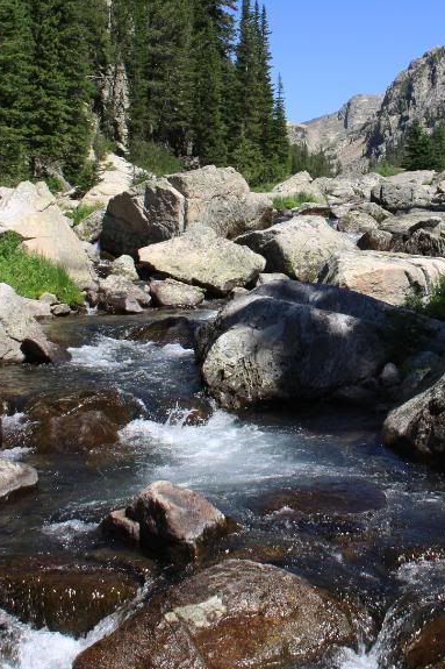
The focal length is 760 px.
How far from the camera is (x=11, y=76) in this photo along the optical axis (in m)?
29.2

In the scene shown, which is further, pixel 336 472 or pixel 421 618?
pixel 336 472

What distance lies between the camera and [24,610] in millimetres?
6282

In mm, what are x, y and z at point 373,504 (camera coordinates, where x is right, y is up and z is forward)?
(1521, -1676, 7771)

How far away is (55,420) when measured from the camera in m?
10.6

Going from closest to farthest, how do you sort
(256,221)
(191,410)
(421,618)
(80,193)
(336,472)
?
(421,618) < (336,472) < (191,410) < (256,221) < (80,193)

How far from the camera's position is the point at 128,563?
669 centimetres

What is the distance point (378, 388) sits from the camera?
37.4 feet

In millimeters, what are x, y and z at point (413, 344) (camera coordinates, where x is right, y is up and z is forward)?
(2955, -158, 11661)

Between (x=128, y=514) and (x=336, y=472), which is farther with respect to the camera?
(x=336, y=472)

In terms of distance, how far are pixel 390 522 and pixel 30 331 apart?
9.17 m

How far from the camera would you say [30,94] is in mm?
36079

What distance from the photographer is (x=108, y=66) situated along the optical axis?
5543 cm

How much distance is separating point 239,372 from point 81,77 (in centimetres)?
3319

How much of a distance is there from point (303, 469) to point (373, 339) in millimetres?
3361

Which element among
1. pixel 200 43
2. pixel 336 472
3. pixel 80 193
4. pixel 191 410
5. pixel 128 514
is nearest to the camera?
pixel 128 514

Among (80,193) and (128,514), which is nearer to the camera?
(128,514)

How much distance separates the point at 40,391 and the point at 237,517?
5.54m

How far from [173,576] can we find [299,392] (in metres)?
5.20

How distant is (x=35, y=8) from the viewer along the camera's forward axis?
39823 mm

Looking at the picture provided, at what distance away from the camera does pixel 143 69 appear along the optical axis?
60221 mm

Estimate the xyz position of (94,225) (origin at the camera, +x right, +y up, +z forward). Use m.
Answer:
(-4.66, 4.04, 27.97)

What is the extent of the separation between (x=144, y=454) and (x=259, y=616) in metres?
4.24
